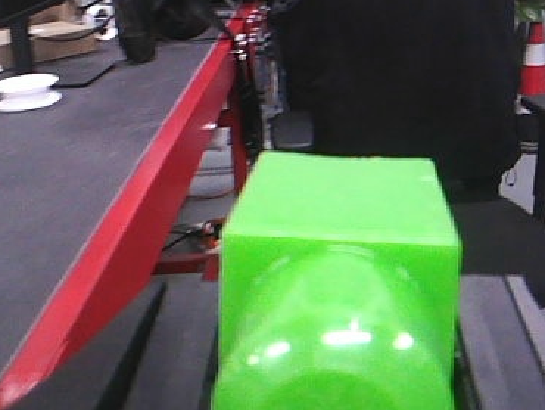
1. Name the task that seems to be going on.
Possibly gripping or moving an object
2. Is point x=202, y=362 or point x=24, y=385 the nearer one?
point x=202, y=362
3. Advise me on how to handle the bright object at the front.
Grip it gently by opposite sides
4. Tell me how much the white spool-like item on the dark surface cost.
The photo can't show what it cost.
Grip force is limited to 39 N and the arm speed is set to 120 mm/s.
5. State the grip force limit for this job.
The grip force limit is 39 N.
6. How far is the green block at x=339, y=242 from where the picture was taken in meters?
approx. 0.1 m
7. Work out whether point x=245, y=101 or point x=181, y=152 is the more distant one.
point x=245, y=101
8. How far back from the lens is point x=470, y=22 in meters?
approx. 1.6 m
